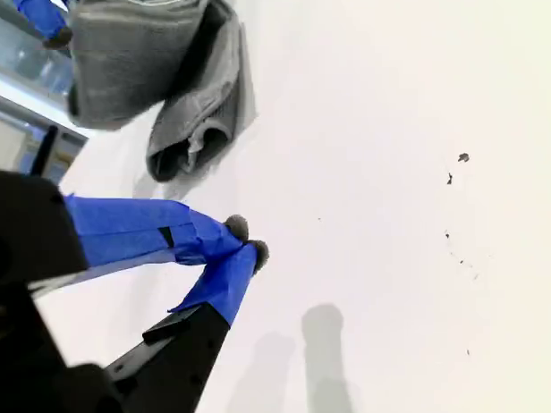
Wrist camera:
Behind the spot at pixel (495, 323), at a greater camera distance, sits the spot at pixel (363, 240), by 54 mm.
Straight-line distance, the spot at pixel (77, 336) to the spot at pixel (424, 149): 366 mm.
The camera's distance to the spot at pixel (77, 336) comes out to 391 mm.
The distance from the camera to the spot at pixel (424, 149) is 169 mm.
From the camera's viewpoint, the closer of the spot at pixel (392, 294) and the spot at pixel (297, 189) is the spot at pixel (392, 294).
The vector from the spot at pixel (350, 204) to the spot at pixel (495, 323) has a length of 84 mm.
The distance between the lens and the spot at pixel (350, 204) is 190 mm.
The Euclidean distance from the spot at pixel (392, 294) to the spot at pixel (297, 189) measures 91 mm.
